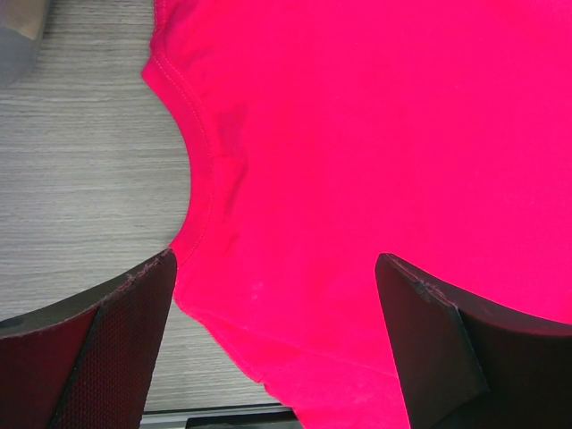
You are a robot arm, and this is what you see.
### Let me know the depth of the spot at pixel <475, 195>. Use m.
Roughly 0.297 metres.

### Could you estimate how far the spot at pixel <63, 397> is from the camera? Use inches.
Roughly 2.8 inches.

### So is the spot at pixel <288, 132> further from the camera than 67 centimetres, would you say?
Nope.

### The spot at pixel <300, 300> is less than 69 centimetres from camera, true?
Yep.

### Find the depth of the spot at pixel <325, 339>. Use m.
Roughly 0.309 metres.

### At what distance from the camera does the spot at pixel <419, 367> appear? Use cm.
Roughly 10.5 centimetres.

